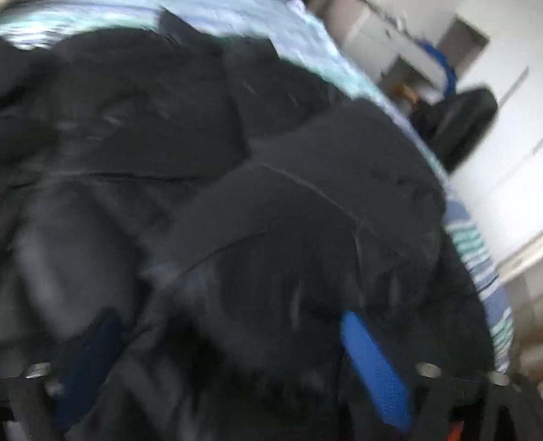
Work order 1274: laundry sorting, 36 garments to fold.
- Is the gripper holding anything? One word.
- Unclear
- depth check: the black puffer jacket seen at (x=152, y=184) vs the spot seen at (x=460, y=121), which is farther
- The spot seen at (x=460, y=121)
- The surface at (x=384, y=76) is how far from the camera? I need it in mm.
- Around 1716 mm
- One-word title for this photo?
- Jacket
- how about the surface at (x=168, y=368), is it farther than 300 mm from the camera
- No
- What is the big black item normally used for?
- It is normally worn to keep a person warm.
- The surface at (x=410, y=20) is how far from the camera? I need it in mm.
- Around 1723 mm
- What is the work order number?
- The work order number is 1274.
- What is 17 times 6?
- It's 102
